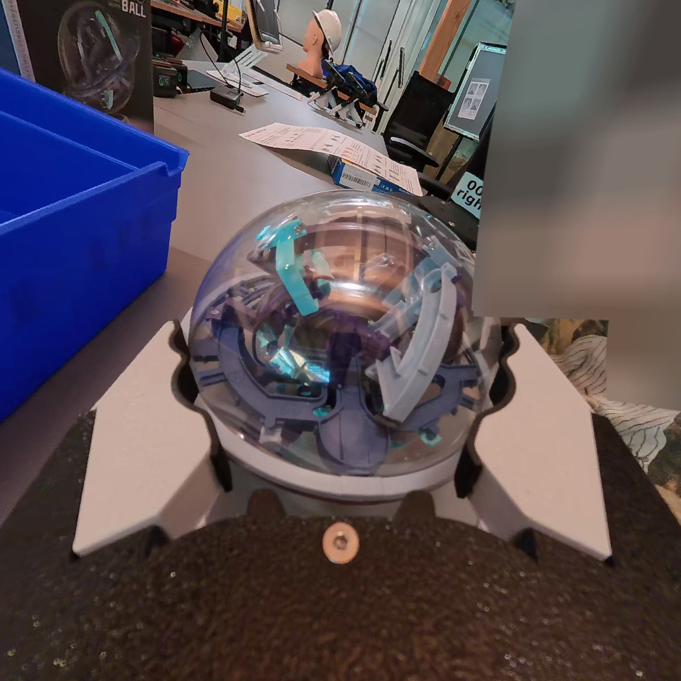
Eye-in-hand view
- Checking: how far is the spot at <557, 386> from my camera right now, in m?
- 0.088 m
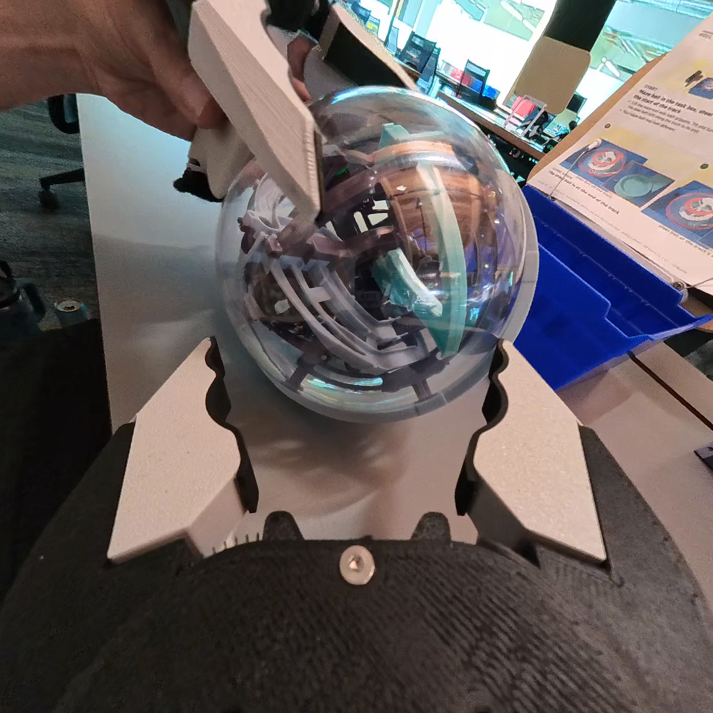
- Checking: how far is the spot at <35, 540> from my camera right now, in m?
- 0.160 m
